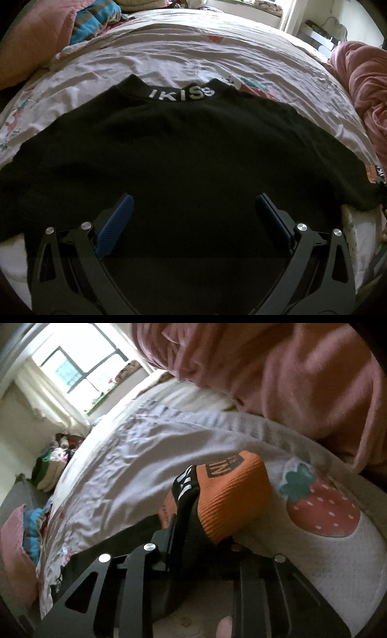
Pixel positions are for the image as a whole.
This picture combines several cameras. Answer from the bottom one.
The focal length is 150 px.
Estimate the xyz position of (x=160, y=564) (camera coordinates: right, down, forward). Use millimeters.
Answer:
(-17, 43, 69)

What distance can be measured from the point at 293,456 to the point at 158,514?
149 mm

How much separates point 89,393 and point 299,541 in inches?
138.10

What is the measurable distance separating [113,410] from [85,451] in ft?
1.666

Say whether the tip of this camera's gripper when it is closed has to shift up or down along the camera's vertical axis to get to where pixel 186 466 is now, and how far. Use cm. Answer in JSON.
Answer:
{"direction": "up", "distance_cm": 5.4}

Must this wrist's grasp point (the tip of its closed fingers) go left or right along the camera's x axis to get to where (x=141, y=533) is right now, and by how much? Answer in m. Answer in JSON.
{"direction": "left", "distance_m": 0.061}

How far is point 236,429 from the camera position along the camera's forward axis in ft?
0.493

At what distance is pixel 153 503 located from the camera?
0.563 ft

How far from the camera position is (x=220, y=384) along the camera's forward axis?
6.49 inches

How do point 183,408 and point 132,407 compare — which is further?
point 132,407

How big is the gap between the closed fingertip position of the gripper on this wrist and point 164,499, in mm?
52

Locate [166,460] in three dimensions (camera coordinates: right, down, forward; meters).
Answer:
(-0.036, -0.029, 0.197)

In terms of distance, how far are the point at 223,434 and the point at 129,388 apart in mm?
2728

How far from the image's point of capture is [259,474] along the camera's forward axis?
0.074m

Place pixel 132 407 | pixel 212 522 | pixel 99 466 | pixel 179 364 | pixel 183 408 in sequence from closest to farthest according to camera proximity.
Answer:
1. pixel 212 522
2. pixel 179 364
3. pixel 183 408
4. pixel 99 466
5. pixel 132 407

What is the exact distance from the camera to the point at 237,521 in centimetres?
7.6

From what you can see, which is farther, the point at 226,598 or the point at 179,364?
the point at 179,364

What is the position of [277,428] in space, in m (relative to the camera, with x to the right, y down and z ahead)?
(0.073, -0.047, 0.107)

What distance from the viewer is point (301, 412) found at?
6.6 centimetres

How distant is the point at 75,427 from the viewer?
5.496 feet

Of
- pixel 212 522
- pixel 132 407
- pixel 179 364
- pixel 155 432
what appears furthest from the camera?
pixel 132 407

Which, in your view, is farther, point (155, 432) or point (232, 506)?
point (155, 432)

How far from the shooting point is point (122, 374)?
184.9 centimetres

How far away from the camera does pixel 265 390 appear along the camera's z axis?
82 millimetres

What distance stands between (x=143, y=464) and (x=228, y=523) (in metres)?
0.187

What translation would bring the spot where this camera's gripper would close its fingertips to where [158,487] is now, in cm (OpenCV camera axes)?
(-4.2, -3.1, 4.7)

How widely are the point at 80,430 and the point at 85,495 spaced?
7.217ft
